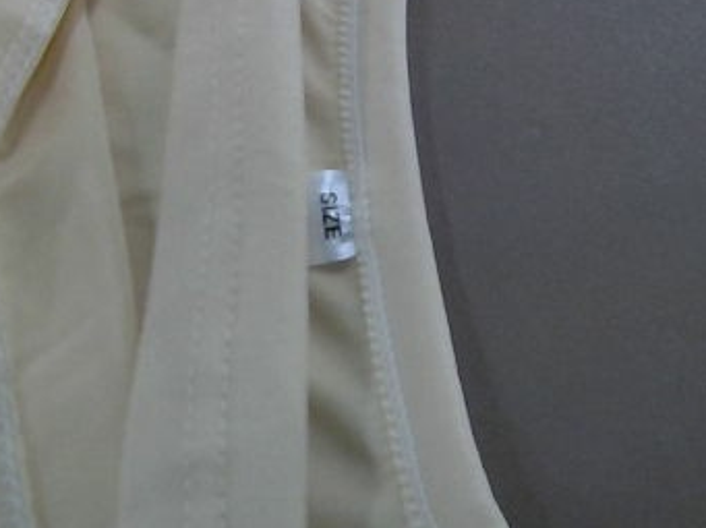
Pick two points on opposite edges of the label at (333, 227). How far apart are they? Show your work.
Real span ~ 2.0 cm
Endpoints: (333, 170), (333, 266)
Span in pixels = 266 - 170 = 96 px
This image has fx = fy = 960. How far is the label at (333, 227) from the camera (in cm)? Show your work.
Distance = focal length * real span / span in pixels = 960 * 2.0 / 96 = 20.0 cm
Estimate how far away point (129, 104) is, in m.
0.216
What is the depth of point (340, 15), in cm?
21.3
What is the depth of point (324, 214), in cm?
19.4
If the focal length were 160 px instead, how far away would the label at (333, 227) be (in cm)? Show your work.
Distance = focal length * real span / span in pixels = 160 * 2.0 / 96 = 3.3 cm
